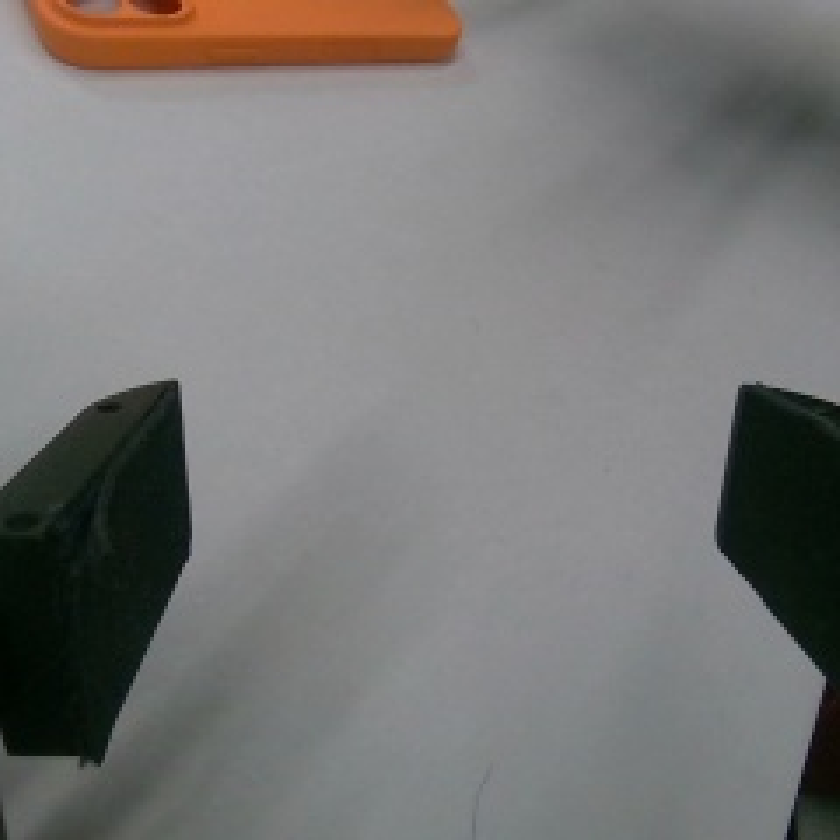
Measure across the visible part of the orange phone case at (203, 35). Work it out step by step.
Real size ≈ 14.7 cm
Opposite edges: (40, 35), (460, 35)
Size in pixels = 460 - 40 = 420 px
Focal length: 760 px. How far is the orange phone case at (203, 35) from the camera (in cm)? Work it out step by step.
Depth = focal length × real size / size in pixels = 760 × 14.7 / 420 = 26.6 cm
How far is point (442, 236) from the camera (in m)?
0.23
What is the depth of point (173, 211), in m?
0.21
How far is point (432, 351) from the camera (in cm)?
20.2
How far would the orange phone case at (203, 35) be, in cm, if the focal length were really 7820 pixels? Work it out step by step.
Depth = focal length × real size / size in pixels = 7820 × 14.7 / 420 = 273.7 cm
